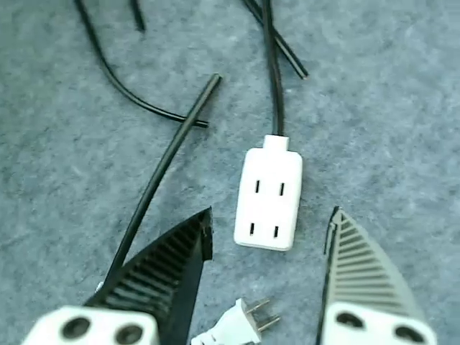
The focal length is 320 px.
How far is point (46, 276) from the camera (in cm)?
19.6
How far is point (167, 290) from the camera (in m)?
0.089
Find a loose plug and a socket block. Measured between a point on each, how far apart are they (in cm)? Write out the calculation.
Loose plug: at (240, 321), depth ≈ 18.0 cm
Socket block: at (267, 198), depth ≈ 16.0 cm
Gap across the image ≈ 7.0 cm
Depth gap = 18.0 − 16.0 = 2.0 cm
Straight-line distance = √(gap across the image² + depth gap²) = √(7.0² + 2.0²) = 7.3 cm
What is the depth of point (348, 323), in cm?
7.5
